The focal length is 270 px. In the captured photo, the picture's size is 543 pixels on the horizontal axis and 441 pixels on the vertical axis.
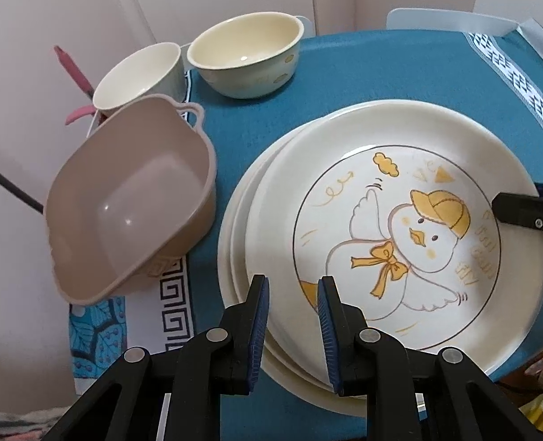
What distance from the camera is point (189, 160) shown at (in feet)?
0.743

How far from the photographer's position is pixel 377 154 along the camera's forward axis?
0.568 ft

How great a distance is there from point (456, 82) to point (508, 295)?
0.791 ft

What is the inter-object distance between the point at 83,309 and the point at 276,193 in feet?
0.677

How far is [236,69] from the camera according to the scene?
214 millimetres

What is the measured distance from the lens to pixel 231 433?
0.145m

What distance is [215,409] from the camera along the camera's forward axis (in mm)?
55

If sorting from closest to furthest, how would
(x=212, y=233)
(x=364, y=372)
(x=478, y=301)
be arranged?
(x=364, y=372) < (x=478, y=301) < (x=212, y=233)

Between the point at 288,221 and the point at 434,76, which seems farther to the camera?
the point at 434,76

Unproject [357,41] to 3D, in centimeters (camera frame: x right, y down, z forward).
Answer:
(10.6, -23.1, 28.2)

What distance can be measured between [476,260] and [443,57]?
0.273 metres

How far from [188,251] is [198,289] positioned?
0.030 metres

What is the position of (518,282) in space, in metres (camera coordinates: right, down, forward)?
(0.154, 0.040, 0.115)

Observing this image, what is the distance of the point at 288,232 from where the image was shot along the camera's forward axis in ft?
0.526

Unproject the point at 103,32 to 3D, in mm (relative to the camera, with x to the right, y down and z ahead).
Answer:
(-620, -663, 659)

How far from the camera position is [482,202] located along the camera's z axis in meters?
0.148

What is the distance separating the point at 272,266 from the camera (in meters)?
0.149

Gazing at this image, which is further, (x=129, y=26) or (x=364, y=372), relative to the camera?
(x=129, y=26)

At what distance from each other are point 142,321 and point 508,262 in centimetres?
27.2

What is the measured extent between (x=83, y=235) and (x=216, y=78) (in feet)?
0.621

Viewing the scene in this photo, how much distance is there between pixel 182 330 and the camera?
0.183 m

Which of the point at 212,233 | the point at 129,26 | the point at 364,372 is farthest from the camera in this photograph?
the point at 129,26

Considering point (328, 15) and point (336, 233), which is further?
point (328, 15)
